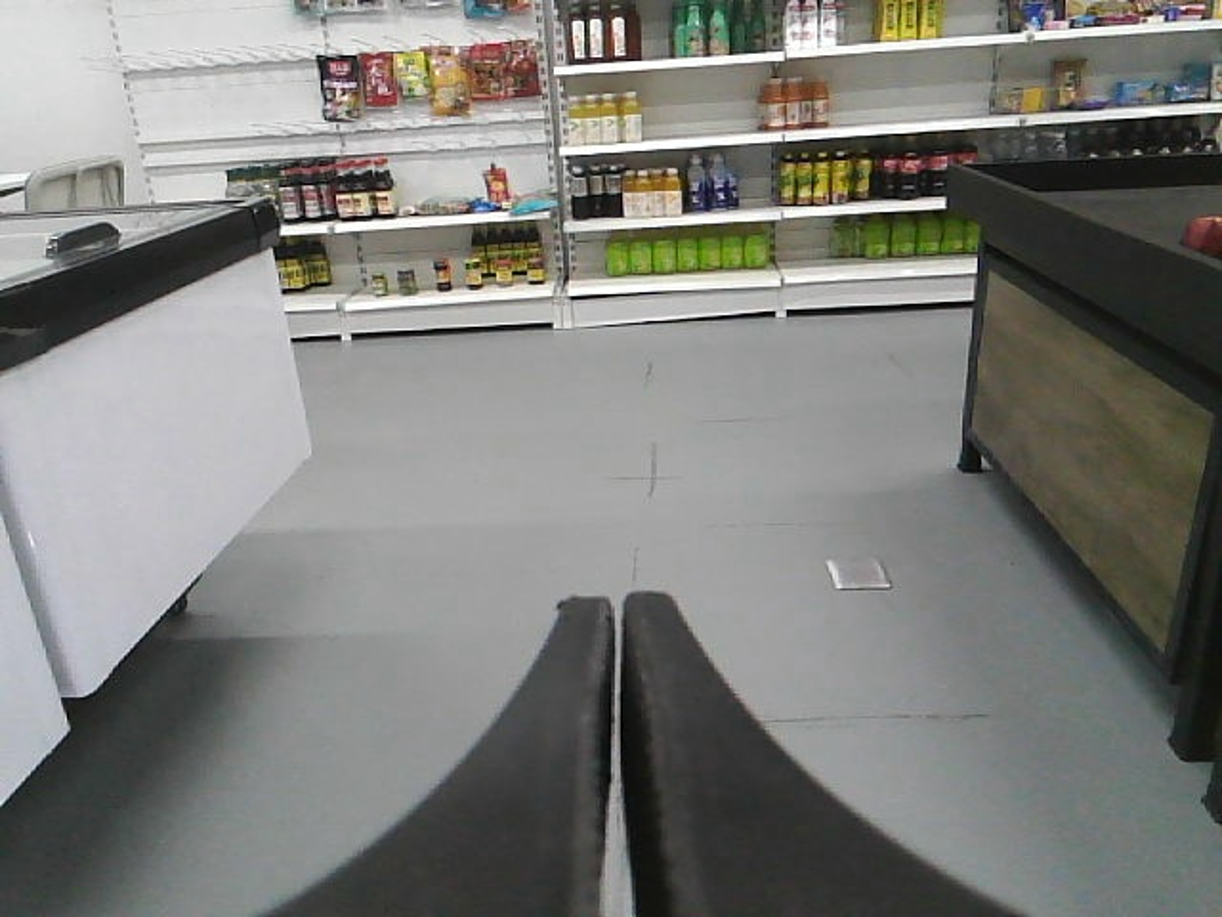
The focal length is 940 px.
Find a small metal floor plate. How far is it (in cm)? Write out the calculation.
Pixel: (860, 572)
Opposite edges: (829, 574), (886, 574)
Apparent size = 886 - 829 = 57 px
Real size ≈ 11.6 cm
Depth = focal length × real size / apparent size = 940 × 11.6 / 57 = 191.3 cm
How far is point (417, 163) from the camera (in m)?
4.151
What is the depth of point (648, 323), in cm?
394.5
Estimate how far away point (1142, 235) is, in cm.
131.9
